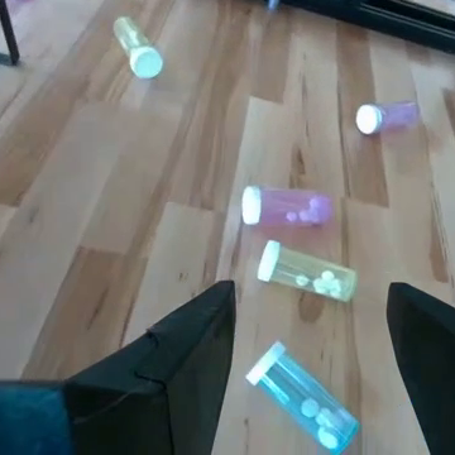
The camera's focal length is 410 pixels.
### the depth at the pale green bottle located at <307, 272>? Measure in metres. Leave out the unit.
0.268

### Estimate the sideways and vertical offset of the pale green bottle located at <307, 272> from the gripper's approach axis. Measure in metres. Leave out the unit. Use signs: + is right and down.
[0.006, 0.061]

